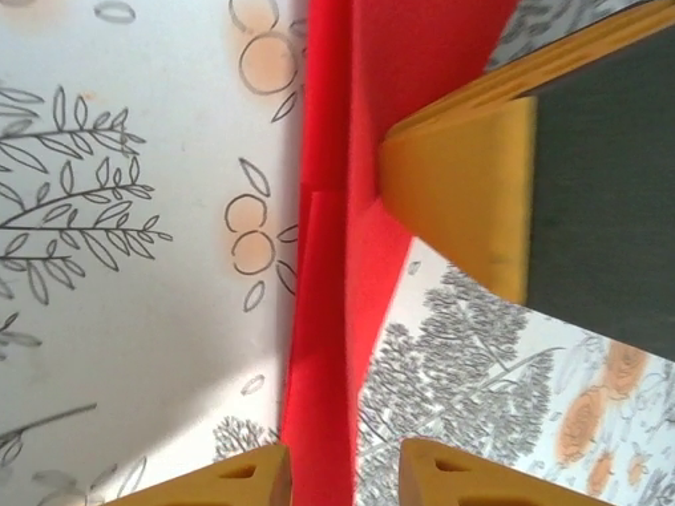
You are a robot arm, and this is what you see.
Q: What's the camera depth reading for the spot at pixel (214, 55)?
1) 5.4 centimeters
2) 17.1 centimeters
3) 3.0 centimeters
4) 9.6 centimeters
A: 4
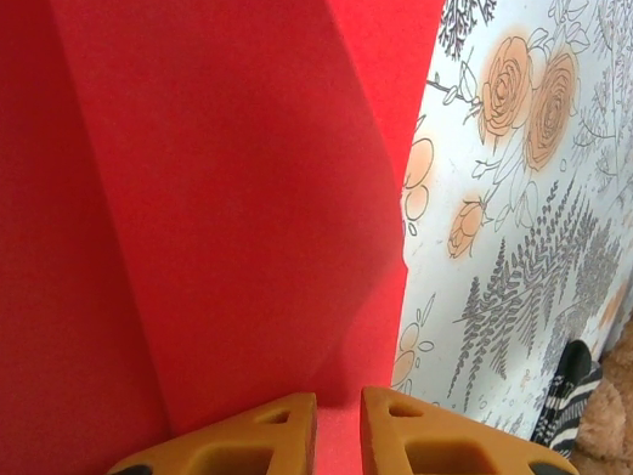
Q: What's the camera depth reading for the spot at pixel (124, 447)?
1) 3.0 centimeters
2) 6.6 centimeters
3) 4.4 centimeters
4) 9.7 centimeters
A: 2
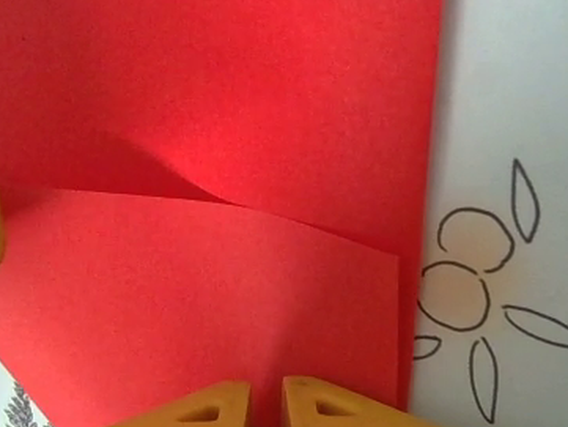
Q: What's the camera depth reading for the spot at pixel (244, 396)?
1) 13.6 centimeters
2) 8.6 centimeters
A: 2
